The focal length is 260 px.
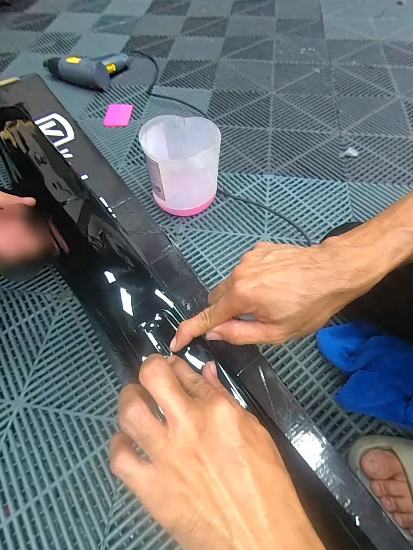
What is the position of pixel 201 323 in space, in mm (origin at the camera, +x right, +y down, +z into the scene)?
(-5, 45, 246)

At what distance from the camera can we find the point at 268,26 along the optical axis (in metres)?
1.17

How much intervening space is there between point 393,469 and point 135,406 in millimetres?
398

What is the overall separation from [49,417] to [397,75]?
1.42 metres

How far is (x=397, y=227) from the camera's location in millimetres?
229

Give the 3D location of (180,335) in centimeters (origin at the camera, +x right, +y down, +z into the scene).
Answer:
(-2.5, 5.7, 24.8)

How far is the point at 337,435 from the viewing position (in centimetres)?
40.9

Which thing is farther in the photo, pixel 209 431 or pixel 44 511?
pixel 44 511

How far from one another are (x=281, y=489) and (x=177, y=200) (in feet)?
1.67

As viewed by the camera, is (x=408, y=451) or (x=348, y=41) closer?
(x=408, y=451)

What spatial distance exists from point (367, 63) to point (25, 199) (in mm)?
1236

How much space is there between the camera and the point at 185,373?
0.22 metres

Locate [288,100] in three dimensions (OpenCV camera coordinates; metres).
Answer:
(0.268, -0.571, 0.860)

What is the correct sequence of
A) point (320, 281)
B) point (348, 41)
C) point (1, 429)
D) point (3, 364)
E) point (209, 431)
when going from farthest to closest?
point (348, 41) → point (3, 364) → point (1, 429) → point (320, 281) → point (209, 431)

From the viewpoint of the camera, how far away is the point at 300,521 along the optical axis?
15.3cm

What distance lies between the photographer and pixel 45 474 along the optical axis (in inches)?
15.62

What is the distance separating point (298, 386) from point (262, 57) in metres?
1.18

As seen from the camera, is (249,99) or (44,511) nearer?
(44,511)

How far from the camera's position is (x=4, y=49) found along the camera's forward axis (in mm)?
1107

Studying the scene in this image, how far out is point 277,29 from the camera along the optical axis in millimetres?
1153

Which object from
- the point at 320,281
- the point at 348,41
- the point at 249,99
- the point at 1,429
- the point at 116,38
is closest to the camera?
the point at 320,281

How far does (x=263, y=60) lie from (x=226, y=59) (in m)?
0.14

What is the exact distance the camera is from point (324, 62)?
980 mm
